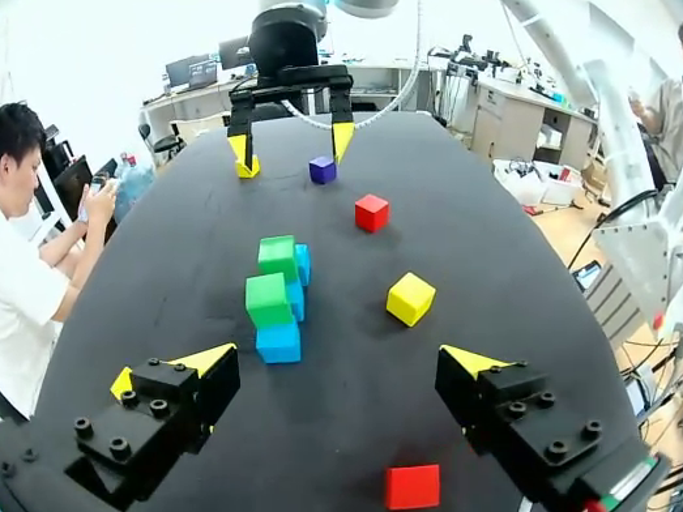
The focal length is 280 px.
**How far off is the point at column 556, row 205 from whoever took this picture (centimeters)? Round it. Format: JSON**
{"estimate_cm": 168}

**I'd like to know the distance between the point at column 419, row 209 and the point at column 419, row 307. In centimeters, please. Round it. Format: JSON**
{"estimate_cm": 19}

**In this image, which is closer: the point at column 247, row 73 or the point at column 419, row 307? Format: JSON**
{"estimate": "point at column 419, row 307"}

**what's the real distance the point at column 247, row 73 to the point at column 133, row 128
In centimeters, please. Round it. Format: JSON**
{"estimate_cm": 129}

**How far does the point at column 206, row 273 lie from the point of view of this shot (centimeters)? Round it. Format: JSON**
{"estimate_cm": 29}

**Depth reading at the point at column 267, row 195 (centimeters)? Round it. Format: JSON**
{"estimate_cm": 41}

